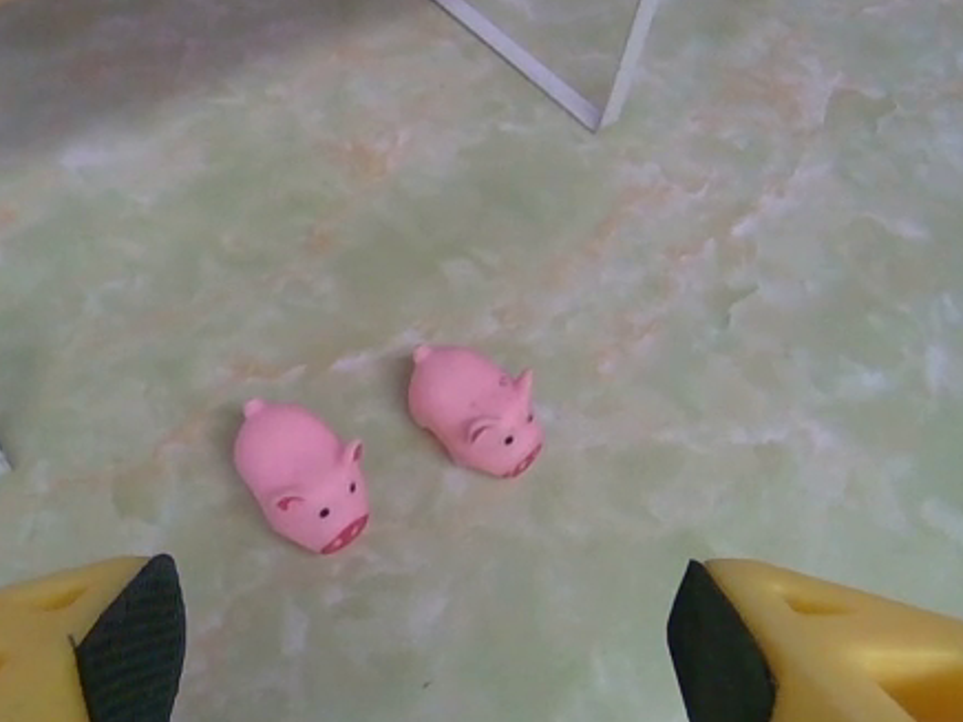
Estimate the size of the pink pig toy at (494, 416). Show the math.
Physical span: about 4.5 cm
Edge pixels: (408, 388), (543, 433)
Span in pixels = sqrt((543 - 408)^2 + (433 - 388)^2) = 142 px
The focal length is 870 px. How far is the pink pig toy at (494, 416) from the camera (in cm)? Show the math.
Depth = focal length * physical span / span in pixels = 870 * 4.5 / 142 = 27.6 cm
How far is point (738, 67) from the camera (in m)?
0.43
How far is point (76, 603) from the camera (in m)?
0.08
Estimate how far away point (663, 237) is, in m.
0.36
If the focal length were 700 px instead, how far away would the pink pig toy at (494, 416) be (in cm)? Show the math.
Depth = focal length * physical span / span in pixels = 700 * 4.5 / 142 = 22.2 cm
